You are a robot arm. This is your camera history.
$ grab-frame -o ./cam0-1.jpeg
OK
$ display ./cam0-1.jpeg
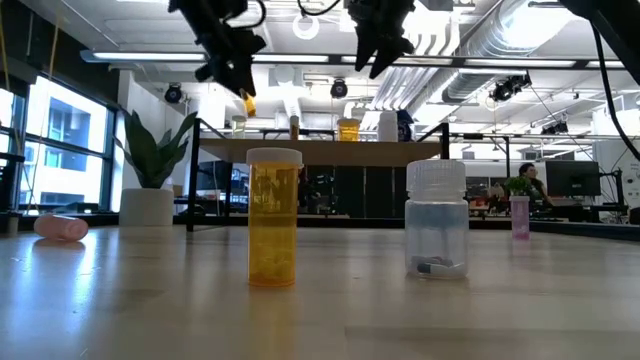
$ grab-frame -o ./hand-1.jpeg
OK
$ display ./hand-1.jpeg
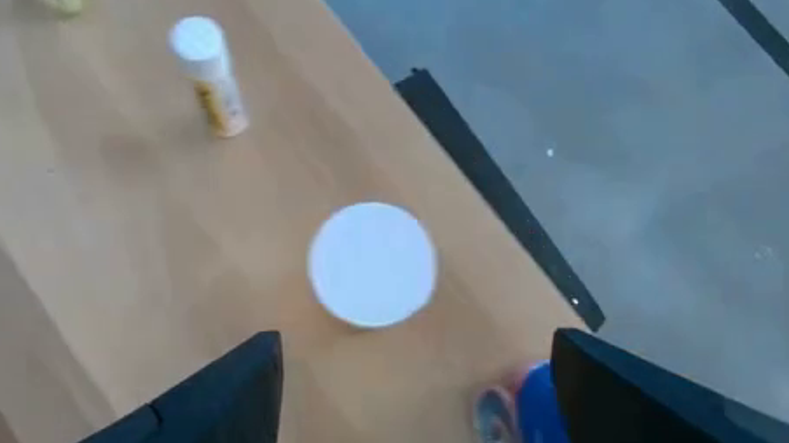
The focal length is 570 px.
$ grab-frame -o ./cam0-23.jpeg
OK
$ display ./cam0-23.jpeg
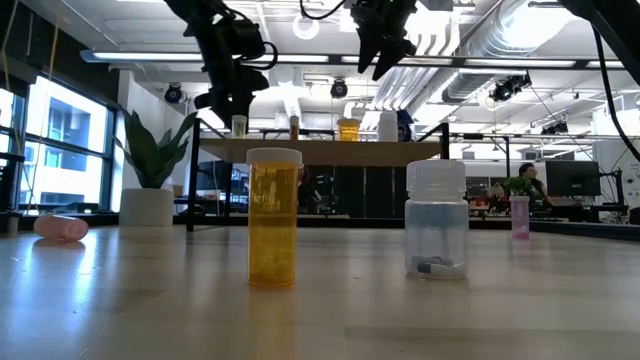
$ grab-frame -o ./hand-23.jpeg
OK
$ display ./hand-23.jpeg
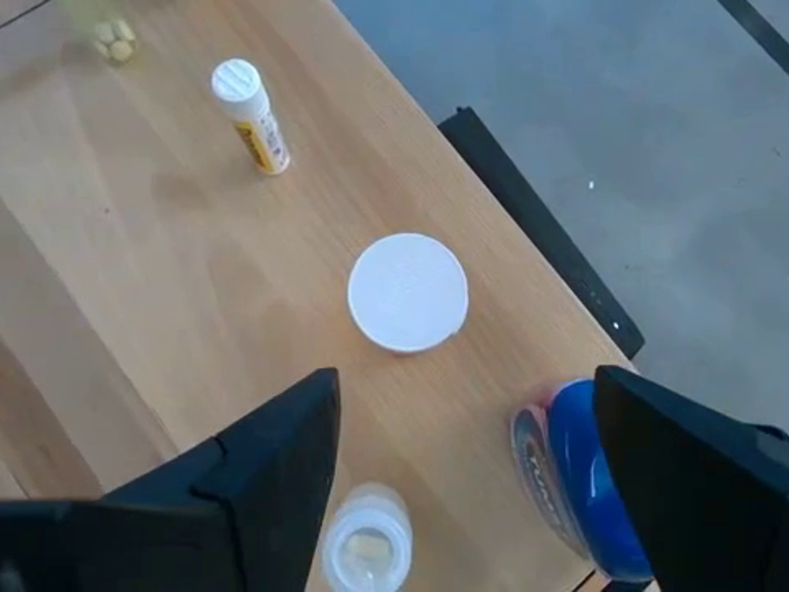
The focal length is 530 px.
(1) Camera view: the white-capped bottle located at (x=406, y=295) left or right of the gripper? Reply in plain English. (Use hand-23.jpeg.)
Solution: From what I can see, left.
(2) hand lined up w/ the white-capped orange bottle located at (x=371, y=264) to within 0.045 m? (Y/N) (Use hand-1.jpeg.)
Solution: Y
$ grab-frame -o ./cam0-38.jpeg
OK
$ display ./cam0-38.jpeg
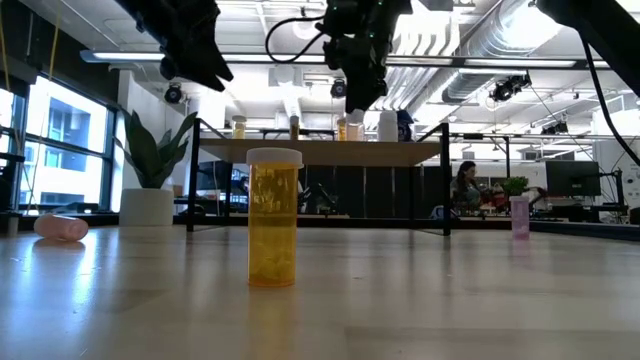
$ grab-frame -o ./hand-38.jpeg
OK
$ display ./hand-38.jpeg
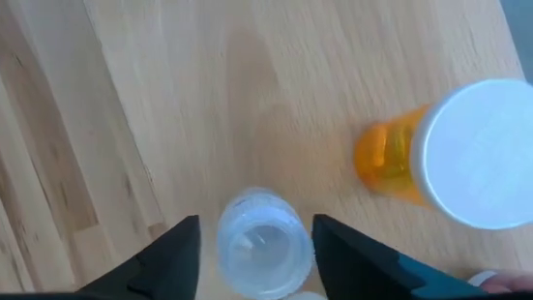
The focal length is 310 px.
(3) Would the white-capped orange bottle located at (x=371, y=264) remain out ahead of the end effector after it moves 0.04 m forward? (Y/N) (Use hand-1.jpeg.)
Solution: Y
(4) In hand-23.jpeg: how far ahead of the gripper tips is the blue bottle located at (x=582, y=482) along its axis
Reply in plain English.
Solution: The blue bottle located at (x=582, y=482) is 0.044 m ahead.
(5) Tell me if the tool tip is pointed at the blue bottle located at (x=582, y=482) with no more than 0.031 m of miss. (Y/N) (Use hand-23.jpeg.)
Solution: N
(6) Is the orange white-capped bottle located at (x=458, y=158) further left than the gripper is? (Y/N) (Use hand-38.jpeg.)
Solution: N
